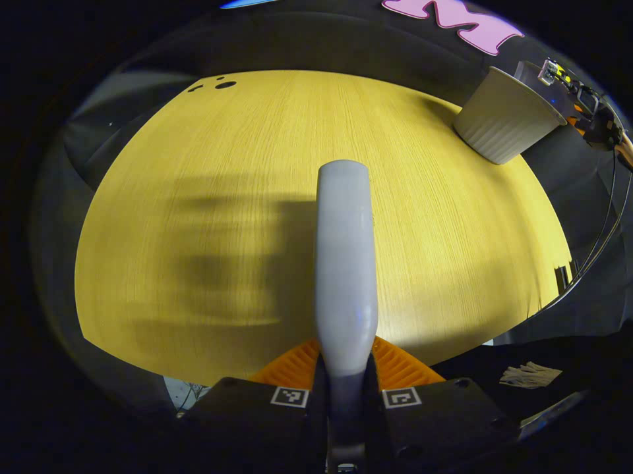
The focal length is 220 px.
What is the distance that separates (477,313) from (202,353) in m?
0.254

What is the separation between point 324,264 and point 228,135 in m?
0.203

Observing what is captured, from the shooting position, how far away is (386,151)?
8.38 inches

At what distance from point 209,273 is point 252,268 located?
0.120 feet

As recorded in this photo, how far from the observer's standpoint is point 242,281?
149 mm

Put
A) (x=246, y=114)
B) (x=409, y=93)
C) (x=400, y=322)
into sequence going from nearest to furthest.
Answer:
(x=400, y=322), (x=246, y=114), (x=409, y=93)

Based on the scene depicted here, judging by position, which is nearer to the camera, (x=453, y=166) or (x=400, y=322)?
(x=400, y=322)

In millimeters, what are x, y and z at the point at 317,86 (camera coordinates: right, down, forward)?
(-11, -280, 263)

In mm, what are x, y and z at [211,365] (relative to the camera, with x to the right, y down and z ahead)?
(-88, 111, 120)

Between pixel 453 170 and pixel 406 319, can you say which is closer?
pixel 406 319

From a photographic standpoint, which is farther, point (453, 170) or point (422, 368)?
point (453, 170)

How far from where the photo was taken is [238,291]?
0.145m

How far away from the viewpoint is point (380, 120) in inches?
9.39

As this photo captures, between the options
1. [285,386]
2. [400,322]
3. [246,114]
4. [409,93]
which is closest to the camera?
[285,386]

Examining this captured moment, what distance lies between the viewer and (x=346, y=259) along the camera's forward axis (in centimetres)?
10.2

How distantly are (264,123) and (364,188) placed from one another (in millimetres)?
178

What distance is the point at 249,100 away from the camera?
0.755 feet

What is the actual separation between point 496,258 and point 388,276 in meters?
0.153

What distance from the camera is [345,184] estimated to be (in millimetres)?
117

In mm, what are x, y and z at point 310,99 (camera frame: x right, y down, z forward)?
(-17, -221, 241)

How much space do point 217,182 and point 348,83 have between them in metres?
0.312

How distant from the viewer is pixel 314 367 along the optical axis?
0.092m

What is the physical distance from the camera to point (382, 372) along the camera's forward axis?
3.24 inches
